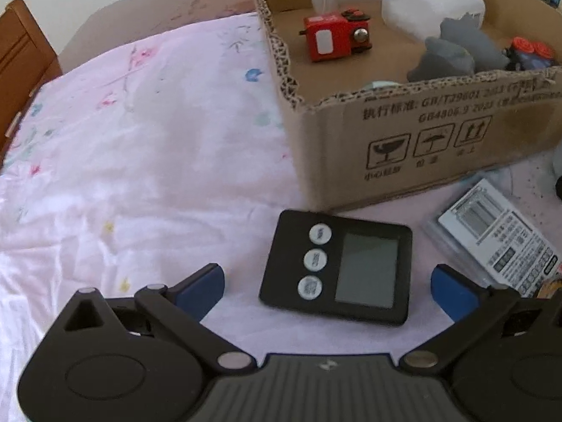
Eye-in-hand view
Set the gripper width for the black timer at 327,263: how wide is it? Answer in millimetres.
approximately 67 millimetres
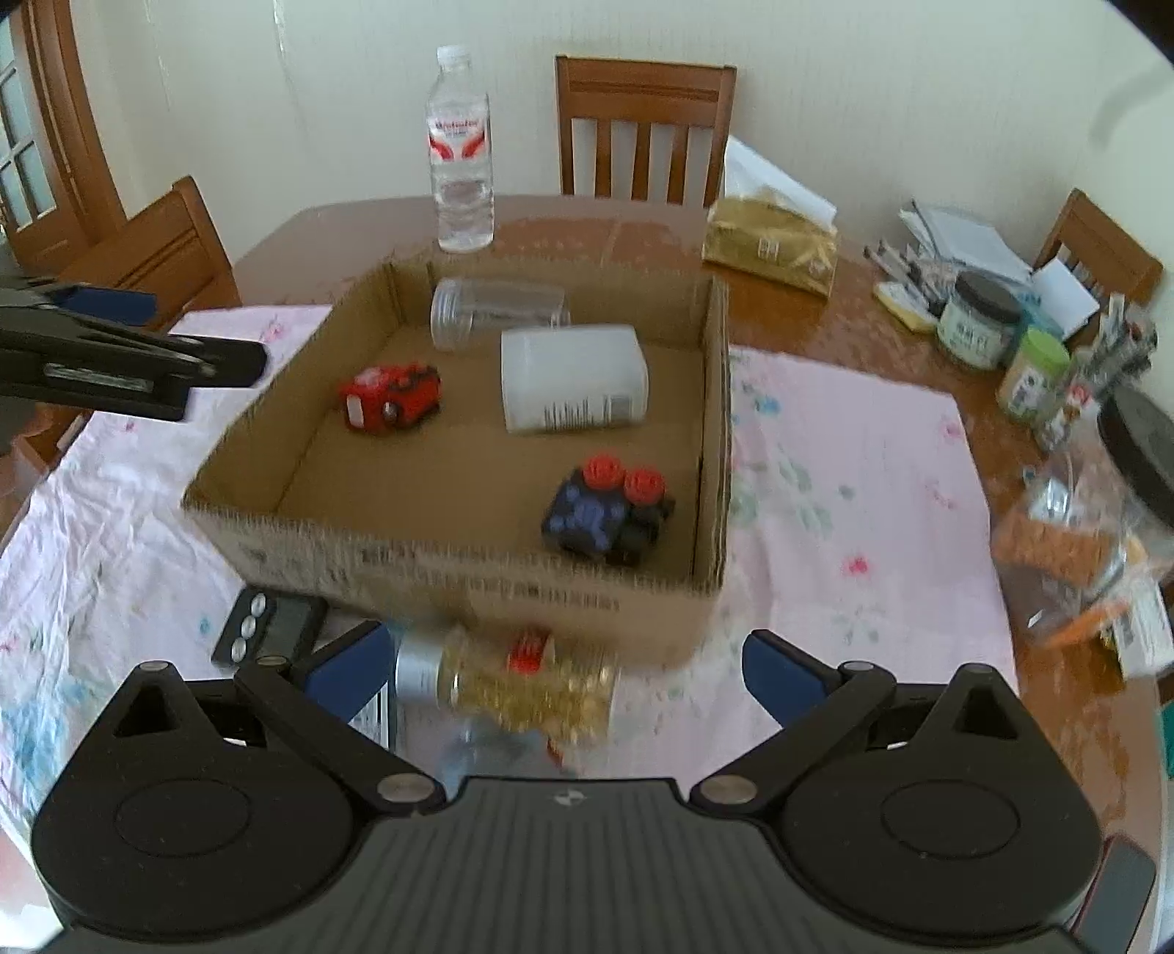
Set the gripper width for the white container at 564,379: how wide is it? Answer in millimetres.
approximately 82 millimetres
